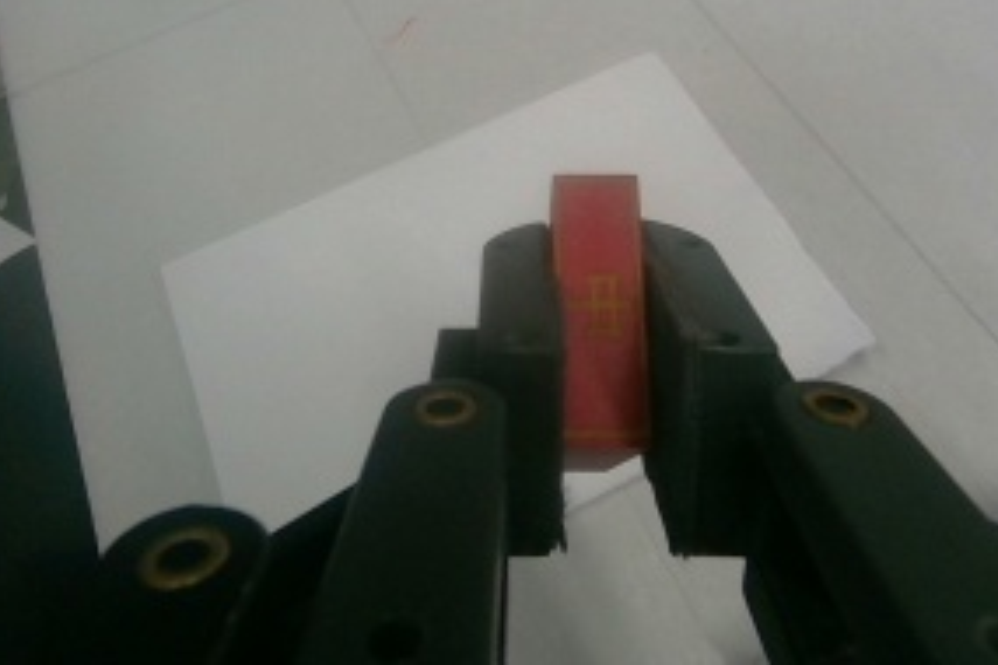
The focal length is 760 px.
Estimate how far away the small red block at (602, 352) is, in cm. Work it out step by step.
Actual size ≈ 3.7 cm
Endpoints: (594, 178), (608, 468)
Size in pixels = sqrt((608 - 594)^2 + (468 - 178)^2) = 290 px
Distance = focal length * actual size / size in pixels = 760 * 3.7 / 290 = 9.7 cm
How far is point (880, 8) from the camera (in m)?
0.221
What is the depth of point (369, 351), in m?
0.182
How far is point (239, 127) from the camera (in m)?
0.218
